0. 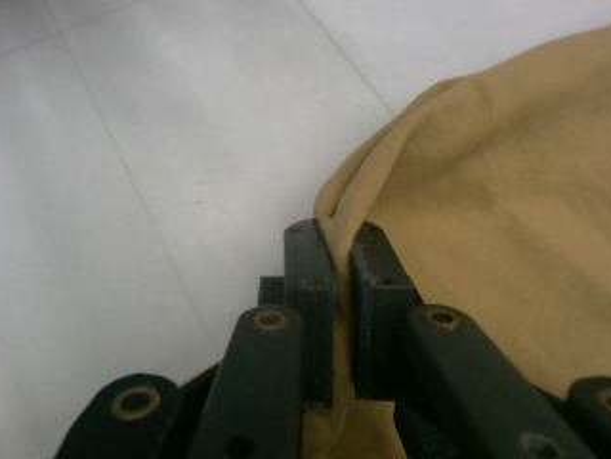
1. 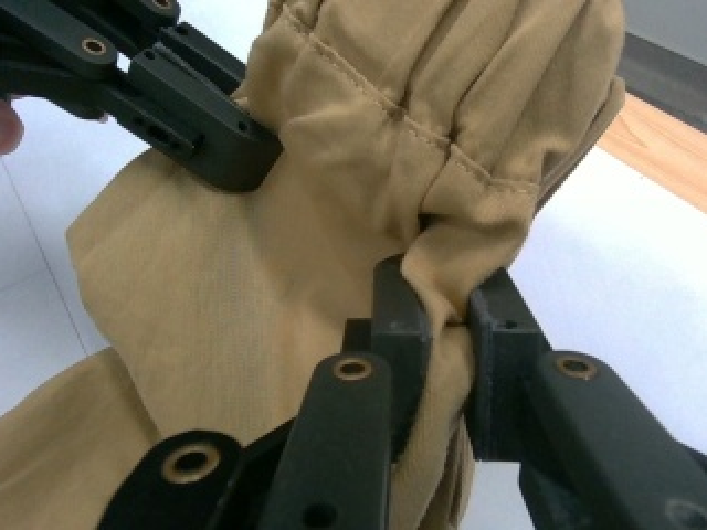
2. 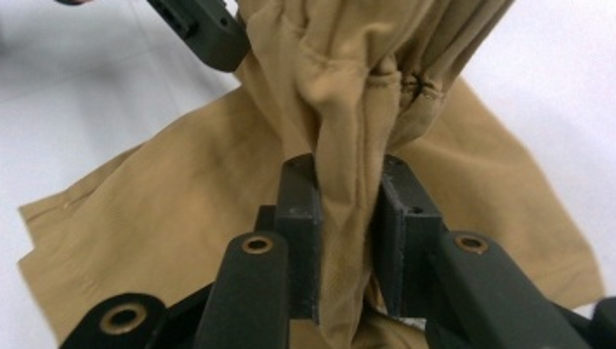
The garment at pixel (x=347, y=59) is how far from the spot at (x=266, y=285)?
4.9 centimeters
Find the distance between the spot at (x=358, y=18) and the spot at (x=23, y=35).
30.7 centimeters
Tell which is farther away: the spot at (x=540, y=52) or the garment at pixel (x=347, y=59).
the spot at (x=540, y=52)
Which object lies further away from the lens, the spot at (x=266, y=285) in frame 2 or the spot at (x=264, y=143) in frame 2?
the spot at (x=264, y=143) in frame 2
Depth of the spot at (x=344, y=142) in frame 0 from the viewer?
14.9 centimeters
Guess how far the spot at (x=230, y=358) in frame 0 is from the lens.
6.0 centimeters
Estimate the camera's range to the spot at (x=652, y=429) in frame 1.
5.5 centimeters
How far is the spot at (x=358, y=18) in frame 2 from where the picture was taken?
7.7 centimeters
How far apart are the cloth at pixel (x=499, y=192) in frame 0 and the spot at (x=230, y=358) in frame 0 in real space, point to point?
8.9 centimeters
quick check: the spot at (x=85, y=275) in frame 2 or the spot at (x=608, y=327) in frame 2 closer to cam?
the spot at (x=608, y=327) in frame 2
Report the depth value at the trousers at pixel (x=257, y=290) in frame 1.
11.5 centimeters
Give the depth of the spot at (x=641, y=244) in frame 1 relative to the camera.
24.6 centimeters
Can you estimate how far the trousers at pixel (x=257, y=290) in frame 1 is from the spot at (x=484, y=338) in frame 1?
5.8 centimeters
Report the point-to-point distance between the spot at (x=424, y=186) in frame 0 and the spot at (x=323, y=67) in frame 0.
7.5 centimeters
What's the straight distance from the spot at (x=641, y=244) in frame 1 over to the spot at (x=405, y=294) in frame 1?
21.6 centimeters
